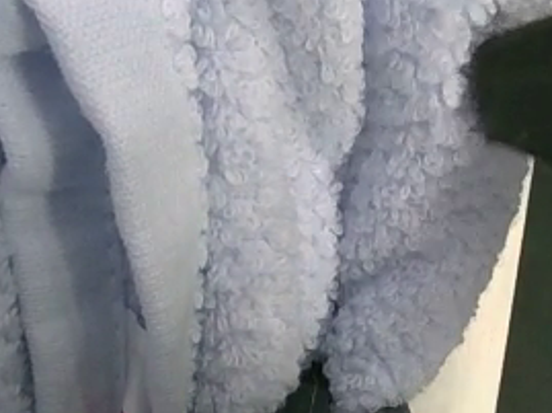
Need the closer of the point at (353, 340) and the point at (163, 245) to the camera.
I'd say the point at (163, 245).
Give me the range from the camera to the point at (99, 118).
Around 3.5 inches.
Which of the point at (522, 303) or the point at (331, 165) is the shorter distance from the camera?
the point at (331, 165)
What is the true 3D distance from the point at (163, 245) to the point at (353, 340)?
The distance is about 1.4 inches.
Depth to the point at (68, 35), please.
Maybe 3.4 inches.
